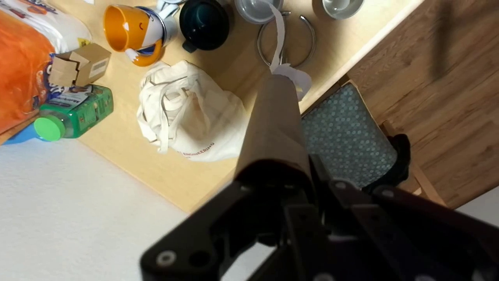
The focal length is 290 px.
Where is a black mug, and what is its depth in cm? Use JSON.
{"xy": [203, 25], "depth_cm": 60.1}
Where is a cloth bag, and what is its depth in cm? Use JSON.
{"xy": [195, 121], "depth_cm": 65.3}
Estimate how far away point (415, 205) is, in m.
0.112
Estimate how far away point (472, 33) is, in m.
1.264
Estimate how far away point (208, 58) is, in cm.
69.0
